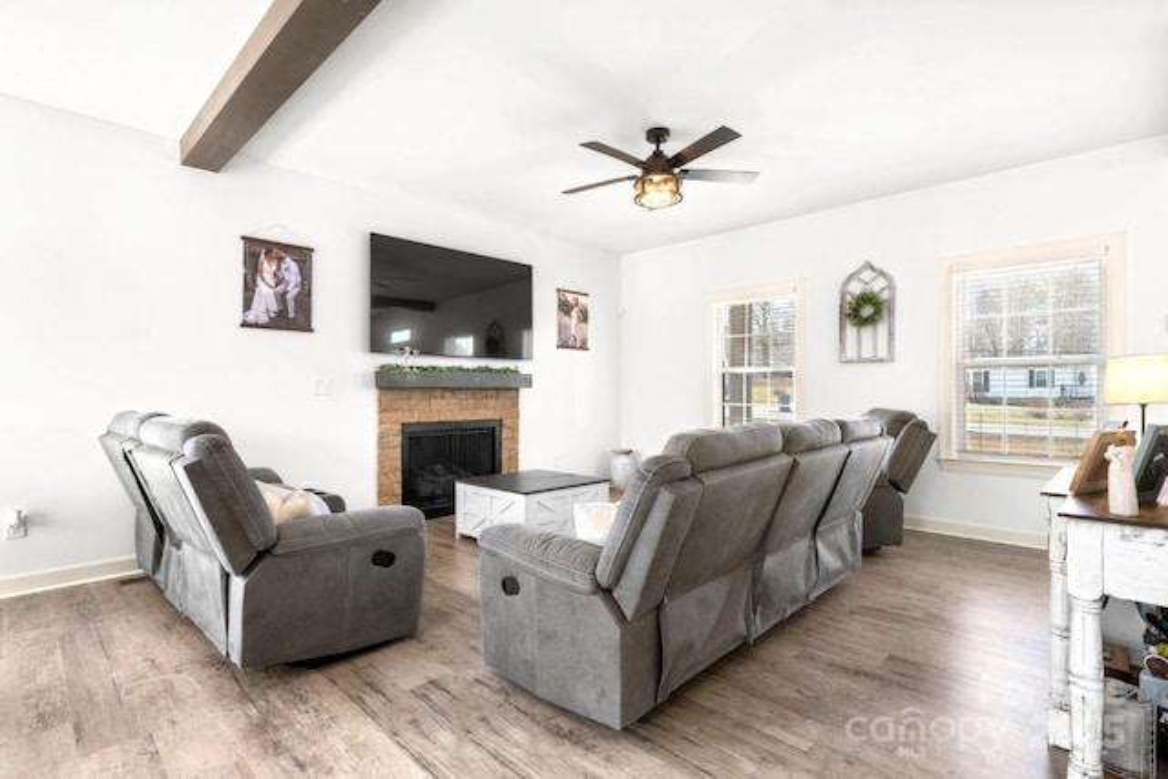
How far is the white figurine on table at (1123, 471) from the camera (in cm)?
156.2
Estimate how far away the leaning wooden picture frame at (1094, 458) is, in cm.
188.1
